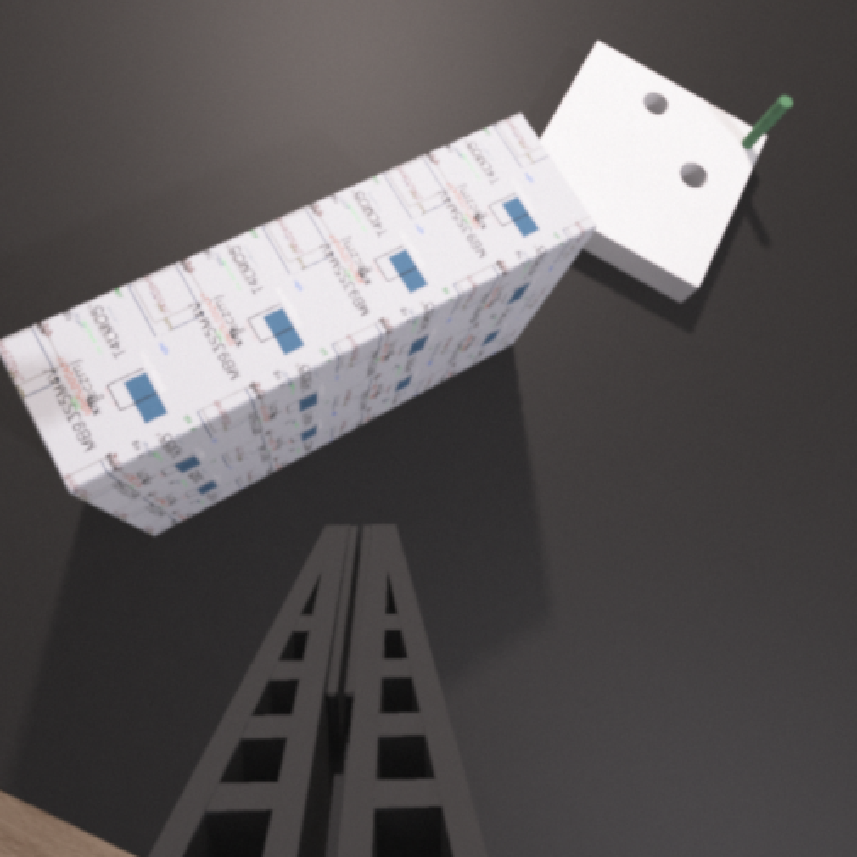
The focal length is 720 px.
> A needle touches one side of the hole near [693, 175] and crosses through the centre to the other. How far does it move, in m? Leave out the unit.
0.02
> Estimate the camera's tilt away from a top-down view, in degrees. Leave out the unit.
17
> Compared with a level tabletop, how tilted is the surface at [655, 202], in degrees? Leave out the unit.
0
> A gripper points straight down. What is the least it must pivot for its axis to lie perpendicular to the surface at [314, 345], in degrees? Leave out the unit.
0
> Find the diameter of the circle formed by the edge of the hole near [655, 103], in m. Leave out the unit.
0.02
